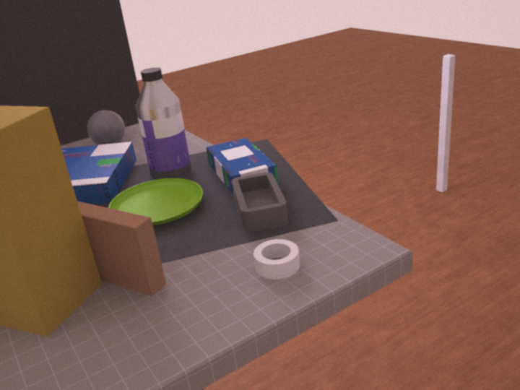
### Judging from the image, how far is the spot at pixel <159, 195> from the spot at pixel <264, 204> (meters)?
About 0.17 m

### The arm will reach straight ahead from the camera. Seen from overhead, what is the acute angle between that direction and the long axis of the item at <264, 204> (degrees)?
About 7 deg

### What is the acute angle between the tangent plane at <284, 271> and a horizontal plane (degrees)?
About 90 deg

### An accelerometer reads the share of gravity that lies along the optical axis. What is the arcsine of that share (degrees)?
About 27 deg

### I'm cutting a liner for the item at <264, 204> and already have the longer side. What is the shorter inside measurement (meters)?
About 0.04 m

